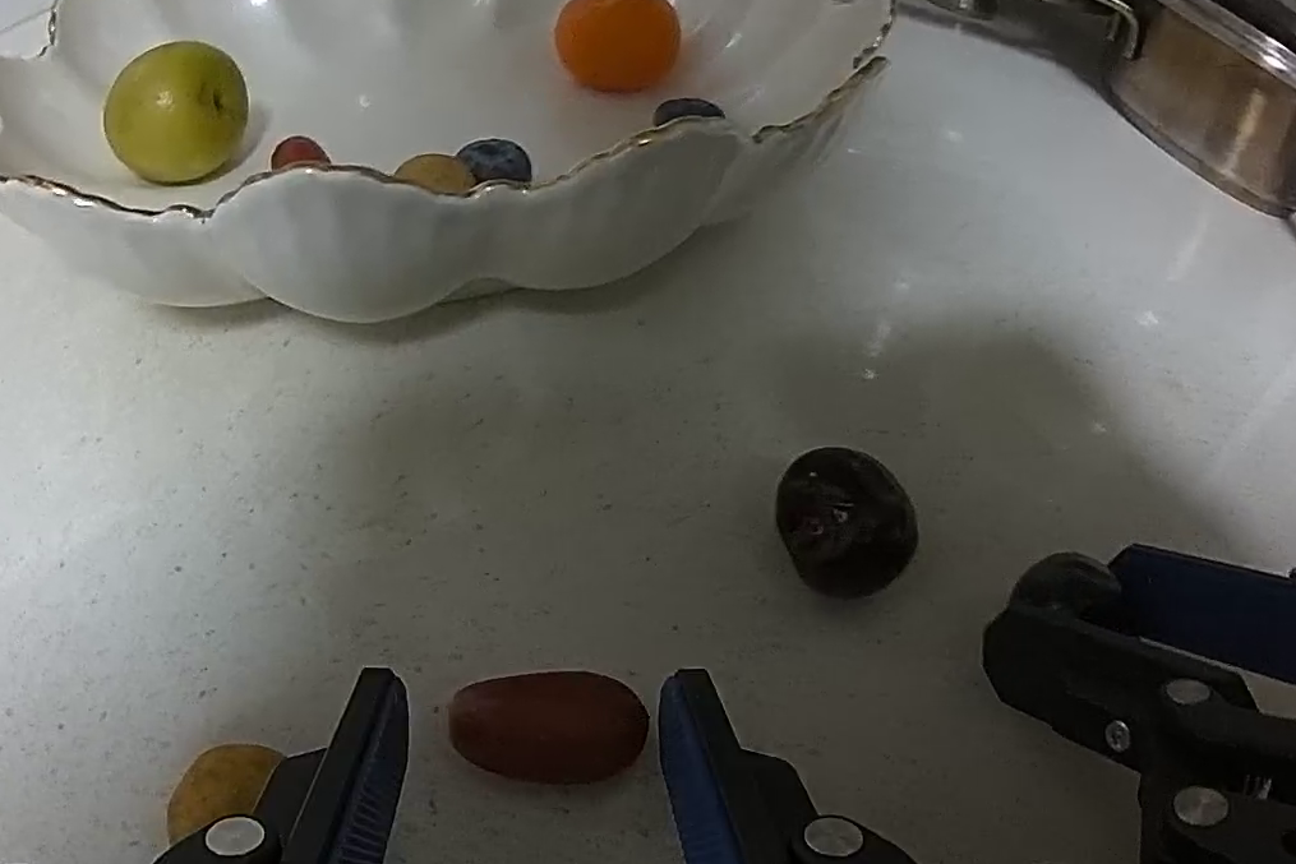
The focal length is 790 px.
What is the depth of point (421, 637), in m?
0.145
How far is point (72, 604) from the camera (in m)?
0.149
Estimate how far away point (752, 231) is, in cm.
21.9
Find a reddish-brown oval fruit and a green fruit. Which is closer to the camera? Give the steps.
Reddish-brown oval fruit: at (549, 729), depth ≈ 12.1 cm
Green fruit: at (176, 112), depth ≈ 20.2 cm
Depths: 12.1 < 20.2
Closer to the camera: reddish-brown oval fruit
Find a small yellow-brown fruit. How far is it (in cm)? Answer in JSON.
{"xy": [215, 780], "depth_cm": 10.8}
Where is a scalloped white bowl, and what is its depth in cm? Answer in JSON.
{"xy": [413, 238], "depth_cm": 13.2}
